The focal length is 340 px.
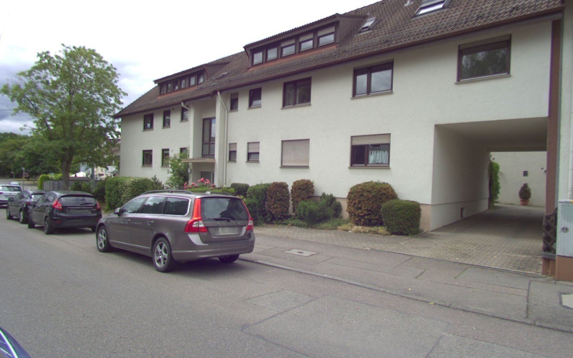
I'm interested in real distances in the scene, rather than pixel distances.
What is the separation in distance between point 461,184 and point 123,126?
2586 cm

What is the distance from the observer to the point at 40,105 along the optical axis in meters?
26.0

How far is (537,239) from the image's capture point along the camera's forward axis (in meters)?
10.9

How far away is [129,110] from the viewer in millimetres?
27344

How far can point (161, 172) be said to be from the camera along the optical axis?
24.1 meters

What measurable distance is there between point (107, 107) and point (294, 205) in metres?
22.4

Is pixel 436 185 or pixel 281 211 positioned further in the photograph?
pixel 281 211

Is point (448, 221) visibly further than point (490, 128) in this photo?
Yes

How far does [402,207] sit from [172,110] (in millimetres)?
17803

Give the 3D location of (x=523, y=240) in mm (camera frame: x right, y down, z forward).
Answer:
(7230, 1822, 10541)

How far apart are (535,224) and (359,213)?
26.2 feet

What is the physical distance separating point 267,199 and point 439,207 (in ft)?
22.2

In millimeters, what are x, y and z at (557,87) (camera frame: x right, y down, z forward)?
(7485, -2464, 9557)

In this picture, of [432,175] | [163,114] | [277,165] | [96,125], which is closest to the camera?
[432,175]

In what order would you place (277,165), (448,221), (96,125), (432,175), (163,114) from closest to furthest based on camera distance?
(432,175), (448,221), (277,165), (163,114), (96,125)

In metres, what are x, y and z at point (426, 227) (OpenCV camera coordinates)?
(4.80, 1.64, 11.77)

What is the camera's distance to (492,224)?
13781 mm

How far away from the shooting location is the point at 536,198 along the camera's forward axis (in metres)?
22.6

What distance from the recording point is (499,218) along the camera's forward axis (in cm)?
1596

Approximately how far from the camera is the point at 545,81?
974 cm

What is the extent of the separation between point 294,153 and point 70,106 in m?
21.0

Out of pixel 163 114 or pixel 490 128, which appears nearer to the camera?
pixel 490 128

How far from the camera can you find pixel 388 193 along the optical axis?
11785 millimetres
